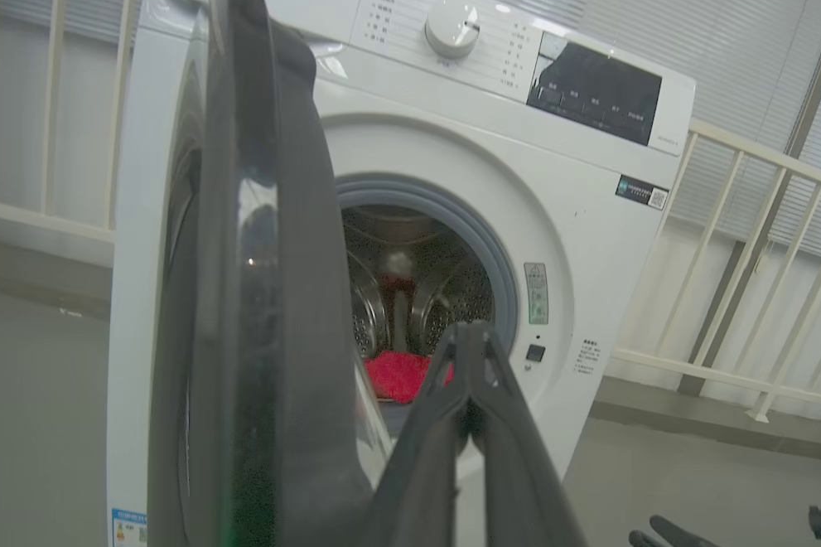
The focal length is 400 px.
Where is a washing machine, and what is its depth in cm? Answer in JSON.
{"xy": [488, 129], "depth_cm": 42.6}
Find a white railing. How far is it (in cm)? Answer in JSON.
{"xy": [742, 375], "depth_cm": 158.3}
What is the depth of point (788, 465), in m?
1.482
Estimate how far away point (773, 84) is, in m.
1.426
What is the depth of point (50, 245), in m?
1.116
